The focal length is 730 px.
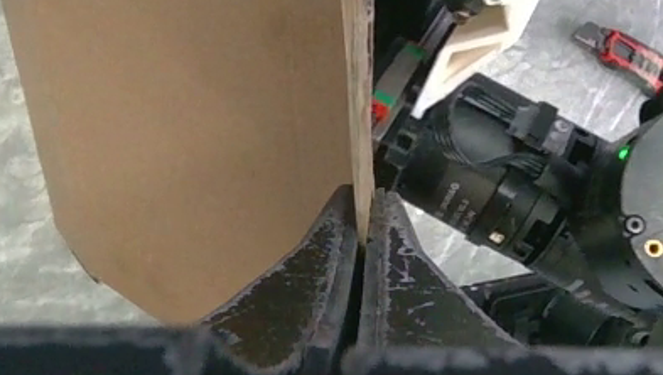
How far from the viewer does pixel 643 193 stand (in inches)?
6.98

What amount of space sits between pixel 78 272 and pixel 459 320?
1.181ft

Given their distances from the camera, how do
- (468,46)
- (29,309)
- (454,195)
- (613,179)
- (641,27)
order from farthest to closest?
(641,27)
(29,309)
(454,195)
(468,46)
(613,179)

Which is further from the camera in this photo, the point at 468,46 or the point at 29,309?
the point at 29,309

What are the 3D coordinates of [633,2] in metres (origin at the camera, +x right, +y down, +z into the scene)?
(0.277, -0.168, 0.631)

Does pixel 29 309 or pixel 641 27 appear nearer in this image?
pixel 29 309

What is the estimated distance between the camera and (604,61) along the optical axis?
621mm

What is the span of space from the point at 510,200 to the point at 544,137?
0.025 metres

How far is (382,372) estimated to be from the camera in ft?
0.116

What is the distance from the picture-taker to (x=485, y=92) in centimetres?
25.3

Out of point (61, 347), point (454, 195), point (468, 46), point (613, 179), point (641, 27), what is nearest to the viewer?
point (61, 347)

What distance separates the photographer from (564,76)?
23.80 inches

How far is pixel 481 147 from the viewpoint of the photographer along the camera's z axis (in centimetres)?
24.9

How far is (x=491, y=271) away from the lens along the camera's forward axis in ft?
2.067

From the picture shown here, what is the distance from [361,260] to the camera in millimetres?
107

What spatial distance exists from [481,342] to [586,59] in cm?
59.4

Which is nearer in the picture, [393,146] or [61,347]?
[61,347]

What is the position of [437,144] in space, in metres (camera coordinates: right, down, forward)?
(0.037, -0.015, 0.251)

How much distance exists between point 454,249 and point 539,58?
0.170m

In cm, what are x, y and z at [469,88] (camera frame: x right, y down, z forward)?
(4.9, -3.5, 25.3)

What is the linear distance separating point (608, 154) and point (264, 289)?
0.140 meters

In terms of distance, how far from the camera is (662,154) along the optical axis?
0.178 metres

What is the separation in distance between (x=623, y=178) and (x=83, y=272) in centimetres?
31.3
